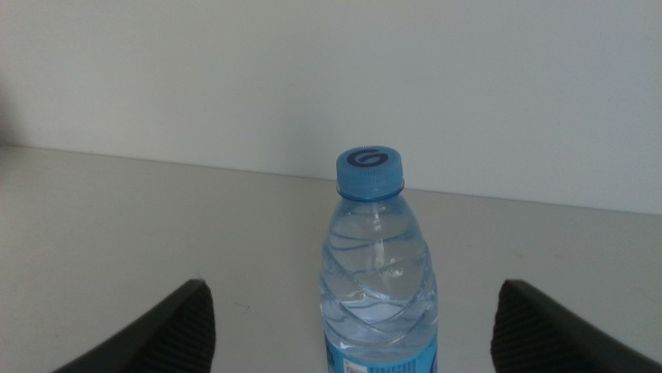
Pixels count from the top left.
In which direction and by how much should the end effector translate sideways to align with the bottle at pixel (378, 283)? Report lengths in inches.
0.7in right
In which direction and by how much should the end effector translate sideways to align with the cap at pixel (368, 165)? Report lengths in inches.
0.4in right
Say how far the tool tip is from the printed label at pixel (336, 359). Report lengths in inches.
6.3in
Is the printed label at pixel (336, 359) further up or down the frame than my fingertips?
down
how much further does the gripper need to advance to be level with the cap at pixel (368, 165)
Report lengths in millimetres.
101mm
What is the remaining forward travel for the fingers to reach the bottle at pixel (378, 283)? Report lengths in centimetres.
10.2cm
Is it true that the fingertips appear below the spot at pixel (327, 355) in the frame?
no
